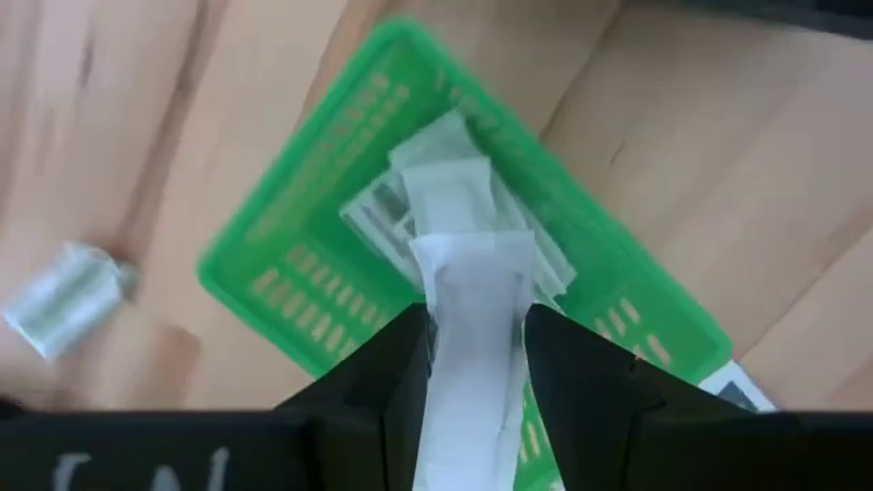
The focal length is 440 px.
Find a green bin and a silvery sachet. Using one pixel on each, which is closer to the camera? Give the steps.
Green bin: at (274, 274), depth: about 17.6 cm
Silvery sachet: at (68, 292), depth: about 22.2 cm
Compare the depths: 17.6 < 22.2
Closer: green bin
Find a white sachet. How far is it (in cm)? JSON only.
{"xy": [471, 274], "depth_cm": 10.6}
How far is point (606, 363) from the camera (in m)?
0.073
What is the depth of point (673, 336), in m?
0.160
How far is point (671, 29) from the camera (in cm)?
16.4
